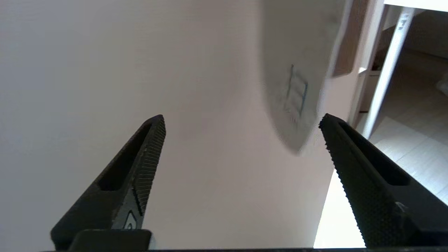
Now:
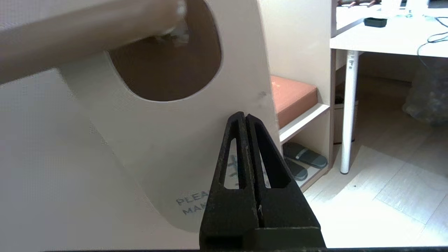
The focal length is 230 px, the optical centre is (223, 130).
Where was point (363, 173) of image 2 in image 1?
[382, 142]
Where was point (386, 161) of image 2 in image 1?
[408, 134]
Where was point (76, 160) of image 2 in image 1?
[216, 24]
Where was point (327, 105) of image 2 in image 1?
[364, 68]
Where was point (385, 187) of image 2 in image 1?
[403, 157]
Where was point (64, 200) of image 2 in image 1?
[195, 64]
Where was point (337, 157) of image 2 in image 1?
[359, 125]
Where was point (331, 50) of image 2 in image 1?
[385, 7]
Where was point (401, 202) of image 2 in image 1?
[416, 172]
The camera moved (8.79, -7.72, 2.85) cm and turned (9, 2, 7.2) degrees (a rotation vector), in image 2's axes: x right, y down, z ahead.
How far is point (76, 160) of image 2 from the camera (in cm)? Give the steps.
Same point in image 1: (216, 24)
Lens distortion: small
With the camera's turn undone = (216, 24) rotated by (-9, -2, -7.2) degrees = (198, 67)
Disparity in x = 198 − 76 = 122 px
Pixels from centre = 198 − 223 = -25 px
Depth = (focal length × move right − pixels from centre × move ahead) ÷ disparity = (230 × 8.79 − (-25) × 2.85) ÷ 122 = (2021.7 − (-71.25)) ÷ 122 = 2092.95 ÷ 122 = 17.2 cm
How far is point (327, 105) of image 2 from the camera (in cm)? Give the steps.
Same point in image 1: (364, 68)
Lens distortion: small
With the camera's turn undone = (364, 68) rotated by (-9, -2, -7.2) degrees = (343, 91)
Disparity in x = 343 − 327 = 16 px
Pixels from centre = 343 − 223 = 120 px
Depth = (focal length × move right − pixels from centre × move ahead) ÷ disparity = (230 × 8.79 − 120 × 2.85) ÷ 16 = (2021.7 − 342) ÷ 16 = 1679.7 ÷ 16 = 105.0 cm
